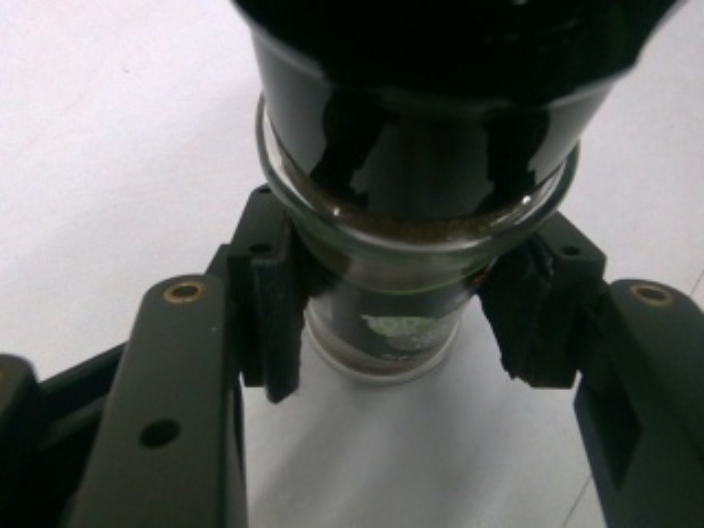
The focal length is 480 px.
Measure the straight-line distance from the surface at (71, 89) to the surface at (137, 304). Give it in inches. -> Somewhere around 3.5 inches.
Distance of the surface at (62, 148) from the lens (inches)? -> 6.2 inches, roughly.
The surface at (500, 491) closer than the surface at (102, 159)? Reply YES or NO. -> YES.
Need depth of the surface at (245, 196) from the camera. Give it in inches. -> About 5.9 inches from the camera.
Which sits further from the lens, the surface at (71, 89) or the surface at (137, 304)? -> The surface at (71, 89), I'd say.
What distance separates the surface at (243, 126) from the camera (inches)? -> Around 6.4 inches.
